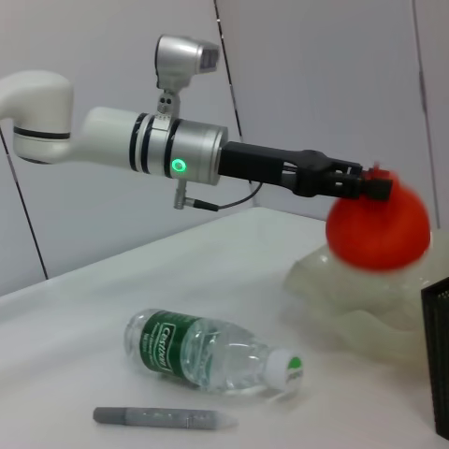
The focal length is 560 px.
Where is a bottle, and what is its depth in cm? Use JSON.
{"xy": [210, 351], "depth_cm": 48.4}
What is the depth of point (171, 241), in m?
0.973
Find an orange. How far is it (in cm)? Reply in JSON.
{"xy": [376, 225], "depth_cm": 47.4}
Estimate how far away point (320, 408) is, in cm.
45.0
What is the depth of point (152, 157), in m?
0.539
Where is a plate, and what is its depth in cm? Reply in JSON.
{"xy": [351, 293], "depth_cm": 59.5}
